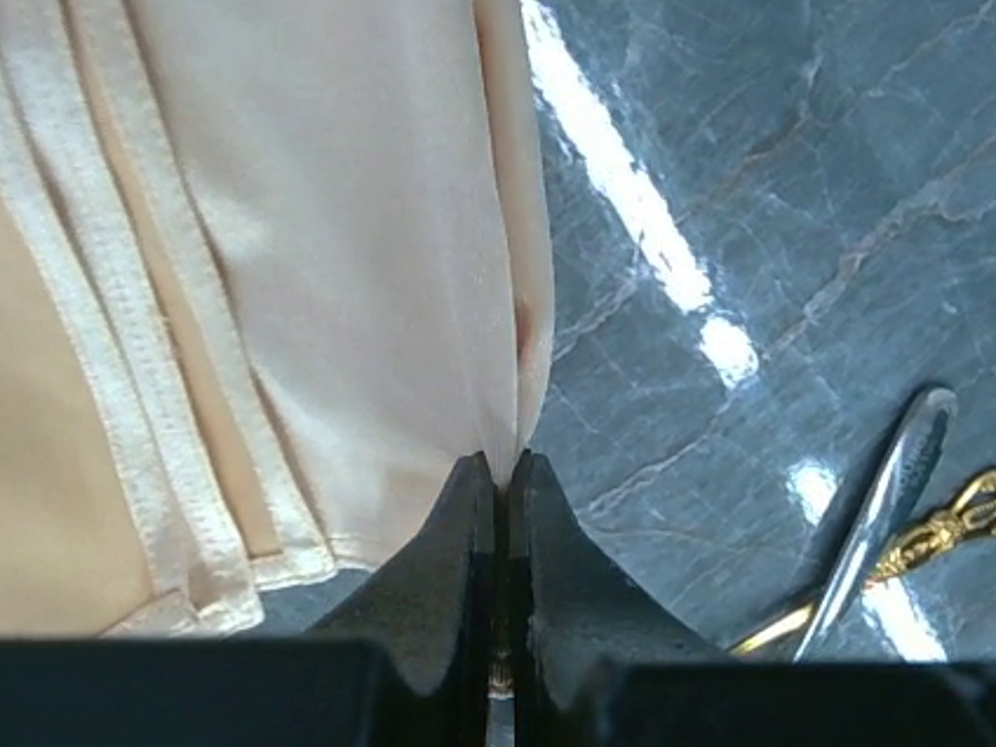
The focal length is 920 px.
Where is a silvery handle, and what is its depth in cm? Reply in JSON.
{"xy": [879, 513], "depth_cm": 22.7}
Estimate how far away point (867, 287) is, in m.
0.21
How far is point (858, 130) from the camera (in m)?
0.19
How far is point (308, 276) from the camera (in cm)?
17.5
